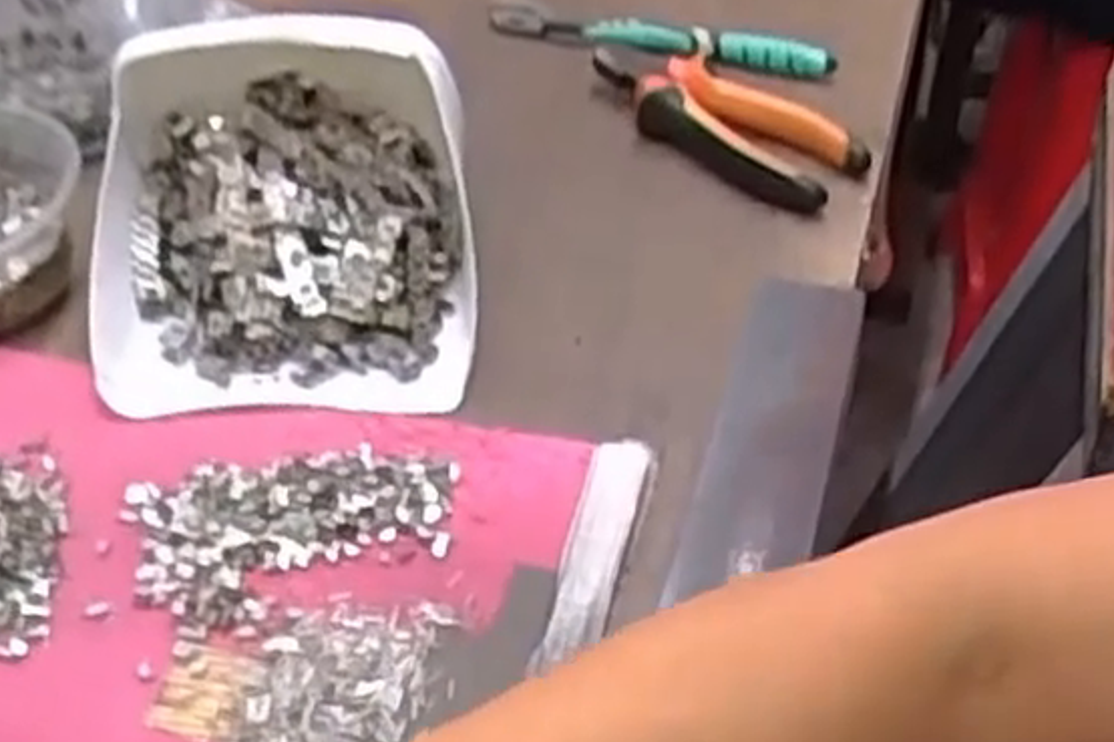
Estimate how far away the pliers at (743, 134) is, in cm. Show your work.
Edges: (596, 50), (856, 178)
Real size parallel to the image plane ≈ 14.4 cm
Size in the image = sqrt((856 - 596)^2 + (178 - 50)^2) = 290 px
Focal length ≈ 1450 px
Distance = focal length * real size / size in the image = 1450 * 14.4 / 290 = 72.0 cm
